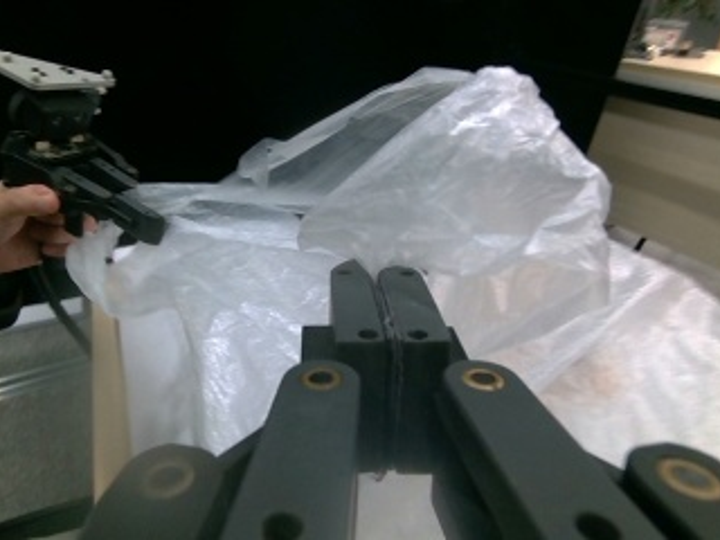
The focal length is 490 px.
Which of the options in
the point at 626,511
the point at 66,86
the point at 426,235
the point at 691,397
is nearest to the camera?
the point at 626,511

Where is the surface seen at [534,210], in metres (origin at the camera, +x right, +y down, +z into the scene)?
(0.057, -0.020, 0.166)

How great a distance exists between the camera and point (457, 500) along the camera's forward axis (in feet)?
0.23

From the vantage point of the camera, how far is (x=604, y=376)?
0.42 metres

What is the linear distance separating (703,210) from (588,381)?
1.42 m

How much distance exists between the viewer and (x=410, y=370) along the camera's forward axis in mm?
83

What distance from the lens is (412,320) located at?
9.0cm

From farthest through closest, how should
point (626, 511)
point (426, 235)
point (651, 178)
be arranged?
point (651, 178)
point (426, 235)
point (626, 511)

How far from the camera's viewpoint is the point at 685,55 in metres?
1.76

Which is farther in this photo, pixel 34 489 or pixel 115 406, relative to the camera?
pixel 34 489

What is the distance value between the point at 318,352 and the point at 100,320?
458 millimetres

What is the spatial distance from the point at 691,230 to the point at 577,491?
1814 mm

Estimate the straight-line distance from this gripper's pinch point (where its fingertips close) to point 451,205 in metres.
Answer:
0.06

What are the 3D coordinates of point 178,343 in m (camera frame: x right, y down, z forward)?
(-0.160, 0.065, 0.423)

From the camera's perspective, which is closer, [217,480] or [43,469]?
[217,480]

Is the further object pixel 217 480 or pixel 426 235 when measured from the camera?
pixel 426 235

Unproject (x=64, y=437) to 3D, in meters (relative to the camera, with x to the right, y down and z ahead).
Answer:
(-0.788, 0.447, 1.246)

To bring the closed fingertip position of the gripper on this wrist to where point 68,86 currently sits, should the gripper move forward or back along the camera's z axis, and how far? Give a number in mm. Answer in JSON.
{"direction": "forward", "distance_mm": 203}

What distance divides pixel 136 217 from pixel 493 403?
31.5cm

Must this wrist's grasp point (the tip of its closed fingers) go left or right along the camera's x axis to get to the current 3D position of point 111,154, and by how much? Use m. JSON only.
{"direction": "left", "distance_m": 0.197}

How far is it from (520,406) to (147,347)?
16.31 inches

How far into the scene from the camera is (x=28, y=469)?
1160mm

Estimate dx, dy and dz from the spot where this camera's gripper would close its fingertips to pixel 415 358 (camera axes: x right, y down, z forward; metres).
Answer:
(0.008, 0.008, -0.030)

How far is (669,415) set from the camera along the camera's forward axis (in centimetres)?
38.4

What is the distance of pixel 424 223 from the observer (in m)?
0.16

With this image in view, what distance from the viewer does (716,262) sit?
1.52 meters

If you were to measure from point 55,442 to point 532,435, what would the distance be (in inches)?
58.88
